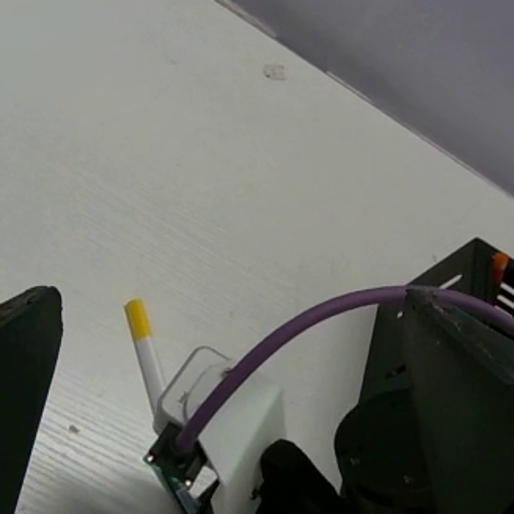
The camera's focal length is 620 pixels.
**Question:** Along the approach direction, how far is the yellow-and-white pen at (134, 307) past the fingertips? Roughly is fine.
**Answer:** Roughly 16 cm ahead of the tips.

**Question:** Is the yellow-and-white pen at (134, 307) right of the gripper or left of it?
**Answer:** Should be left.

